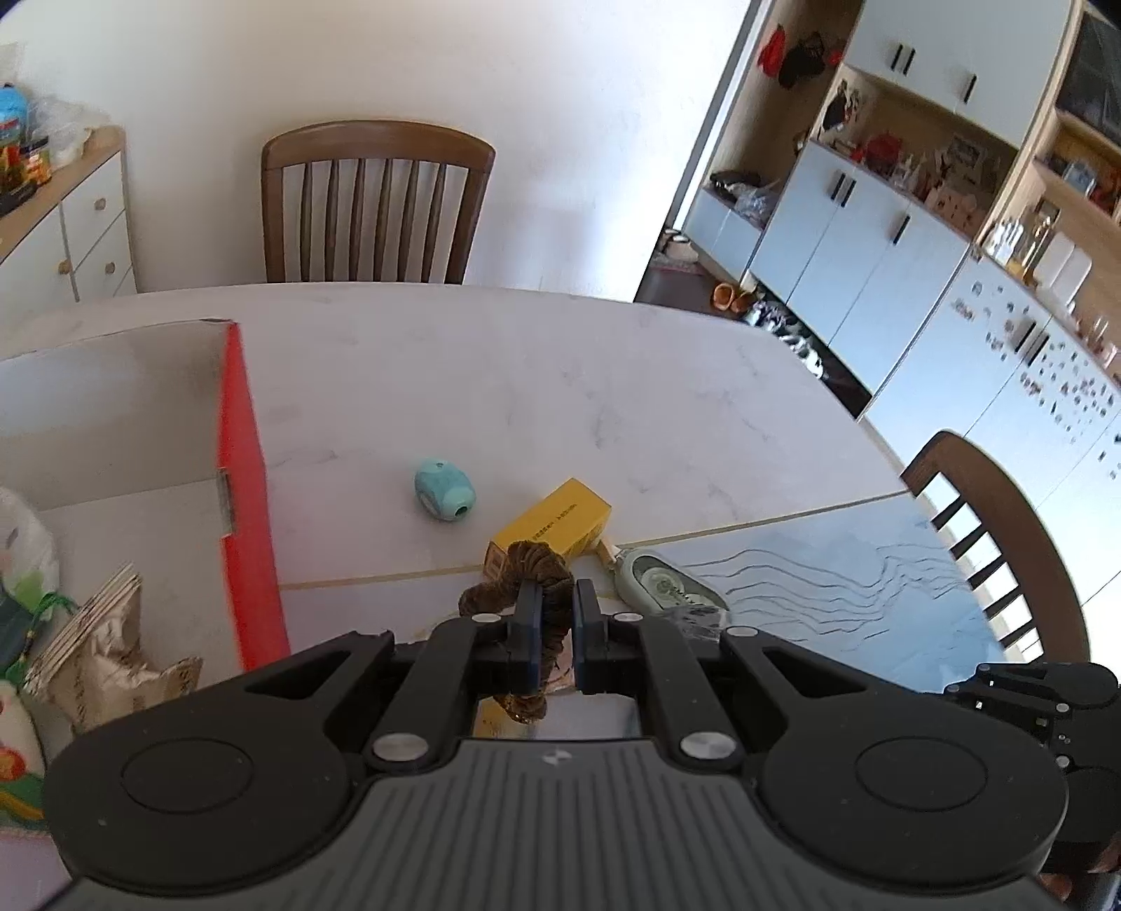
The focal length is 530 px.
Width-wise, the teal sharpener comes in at 38 mm.
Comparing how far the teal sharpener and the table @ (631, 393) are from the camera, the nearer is the teal sharpener.
